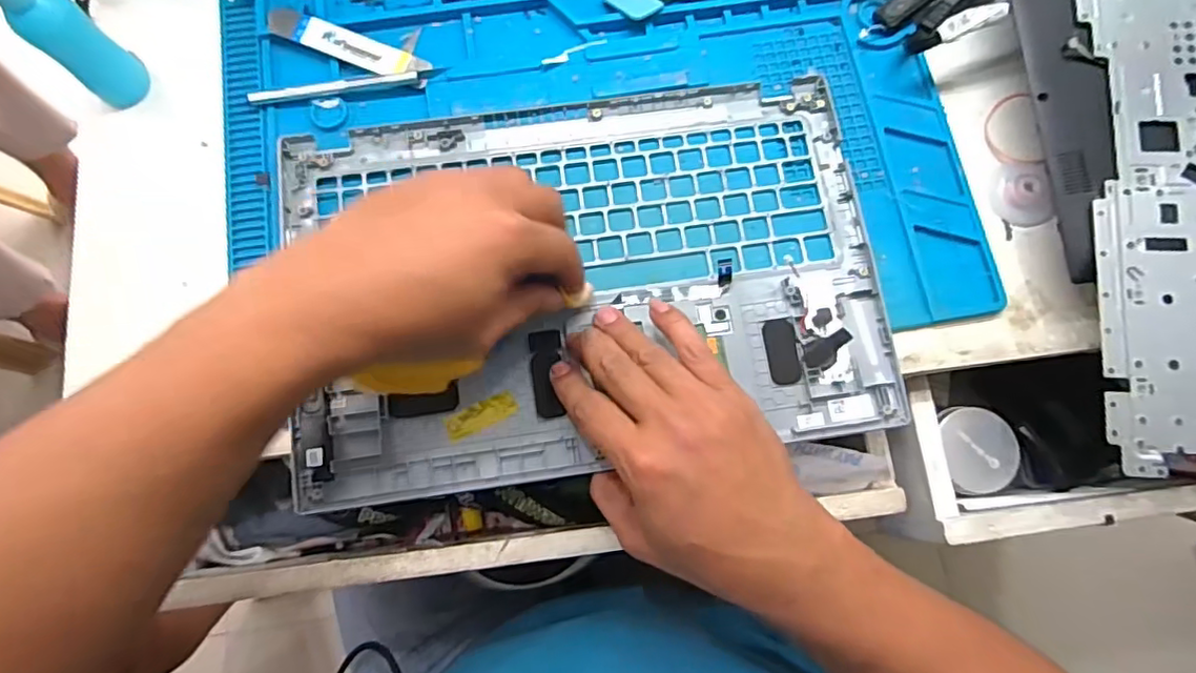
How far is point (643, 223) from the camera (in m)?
0.38
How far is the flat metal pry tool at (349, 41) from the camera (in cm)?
41.7
